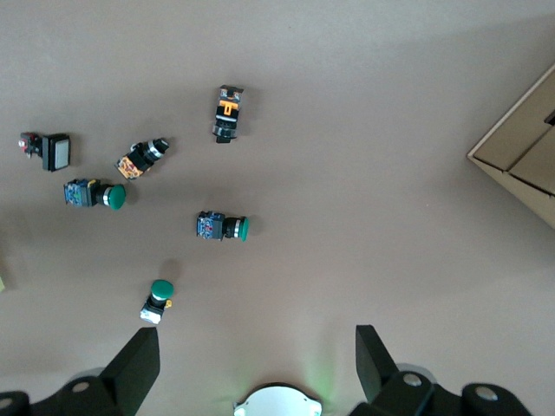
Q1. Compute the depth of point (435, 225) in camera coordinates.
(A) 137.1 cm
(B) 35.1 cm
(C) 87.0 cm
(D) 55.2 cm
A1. D

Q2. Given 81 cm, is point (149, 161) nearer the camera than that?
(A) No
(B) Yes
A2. B

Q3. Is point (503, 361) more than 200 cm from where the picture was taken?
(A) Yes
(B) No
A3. B

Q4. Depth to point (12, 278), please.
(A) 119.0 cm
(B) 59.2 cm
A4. B

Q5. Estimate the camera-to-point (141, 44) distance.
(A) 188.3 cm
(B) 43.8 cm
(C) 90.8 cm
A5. B

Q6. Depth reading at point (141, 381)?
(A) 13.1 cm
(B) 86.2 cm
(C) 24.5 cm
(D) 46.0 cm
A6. A

